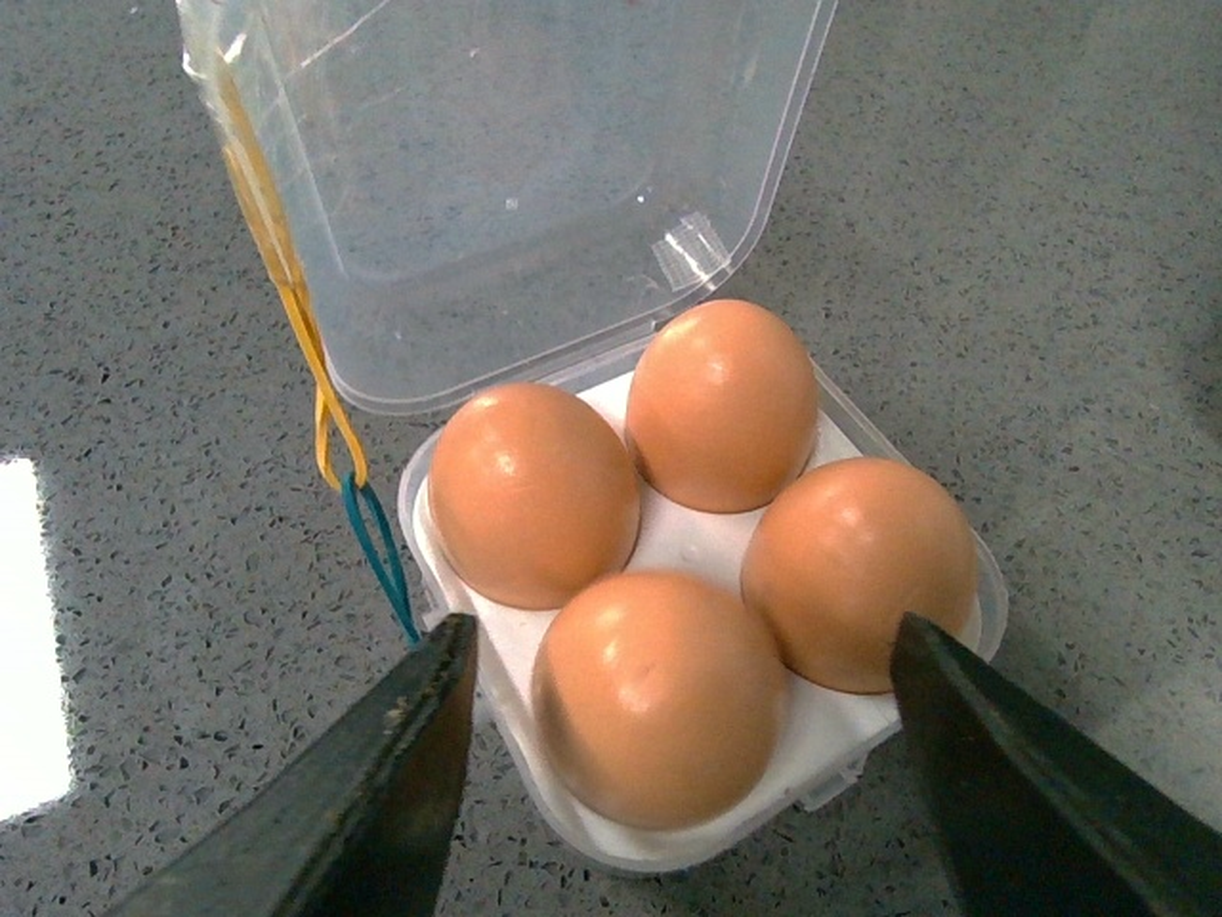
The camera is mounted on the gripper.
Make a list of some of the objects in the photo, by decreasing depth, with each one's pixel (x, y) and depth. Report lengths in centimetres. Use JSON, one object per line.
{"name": "orange ball", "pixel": [722, 402], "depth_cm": 14.9}
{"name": "orange ball", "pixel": [533, 495], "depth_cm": 13.2}
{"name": "orange ball", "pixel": [852, 547], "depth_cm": 12.7}
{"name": "orange ball", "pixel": [661, 700], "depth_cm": 11.1}

